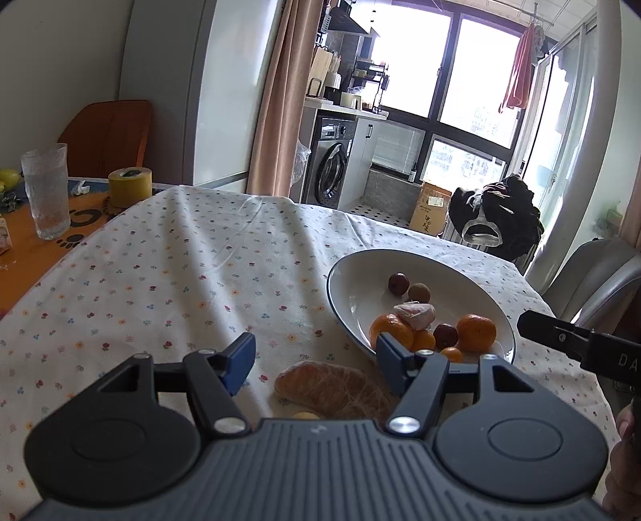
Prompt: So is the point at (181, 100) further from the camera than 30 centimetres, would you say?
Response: yes

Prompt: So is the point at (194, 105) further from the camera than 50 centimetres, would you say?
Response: yes

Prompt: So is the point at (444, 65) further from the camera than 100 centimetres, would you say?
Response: yes

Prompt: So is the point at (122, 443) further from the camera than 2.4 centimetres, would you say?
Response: yes

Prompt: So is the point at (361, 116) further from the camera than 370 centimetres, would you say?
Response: no

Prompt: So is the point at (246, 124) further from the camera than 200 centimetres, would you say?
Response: no

